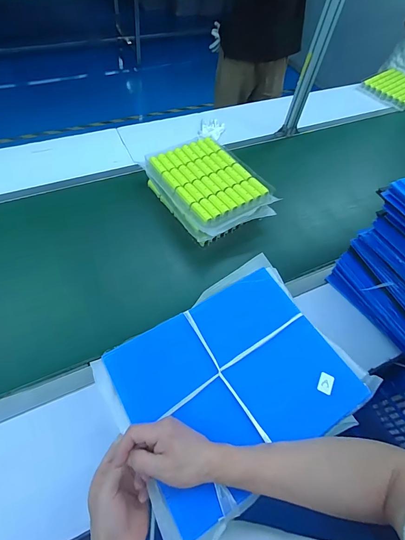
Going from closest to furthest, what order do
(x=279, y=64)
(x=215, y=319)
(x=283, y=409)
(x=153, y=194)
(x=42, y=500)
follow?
(x=283, y=409) < (x=215, y=319) < (x=42, y=500) < (x=153, y=194) < (x=279, y=64)

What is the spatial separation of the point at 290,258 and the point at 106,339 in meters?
0.657

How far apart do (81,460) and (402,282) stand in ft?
2.785

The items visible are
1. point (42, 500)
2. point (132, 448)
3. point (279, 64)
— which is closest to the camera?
point (132, 448)

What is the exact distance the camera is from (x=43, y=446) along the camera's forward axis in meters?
0.751

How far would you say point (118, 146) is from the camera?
117.8cm

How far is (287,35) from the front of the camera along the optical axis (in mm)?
1578

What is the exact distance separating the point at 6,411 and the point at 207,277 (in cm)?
64.5

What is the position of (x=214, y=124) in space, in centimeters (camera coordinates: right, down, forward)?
(4.9, -64.4, 136.9)

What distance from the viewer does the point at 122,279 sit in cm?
107.9

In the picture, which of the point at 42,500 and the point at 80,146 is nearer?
the point at 42,500

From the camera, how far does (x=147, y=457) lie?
41.4 cm

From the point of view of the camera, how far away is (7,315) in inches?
35.82

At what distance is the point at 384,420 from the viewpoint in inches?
40.52

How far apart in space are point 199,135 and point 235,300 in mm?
968

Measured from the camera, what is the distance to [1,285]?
2.981 ft

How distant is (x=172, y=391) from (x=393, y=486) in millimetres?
313

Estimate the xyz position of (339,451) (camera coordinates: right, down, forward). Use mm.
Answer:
(161, 213, 407)

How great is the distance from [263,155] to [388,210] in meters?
0.971

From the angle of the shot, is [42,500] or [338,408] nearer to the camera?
[338,408]

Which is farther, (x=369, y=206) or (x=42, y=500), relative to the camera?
(x=369, y=206)

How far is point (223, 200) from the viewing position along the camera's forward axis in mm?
960

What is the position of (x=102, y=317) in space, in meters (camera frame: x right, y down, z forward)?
(-0.331, 0.152, 1.047)
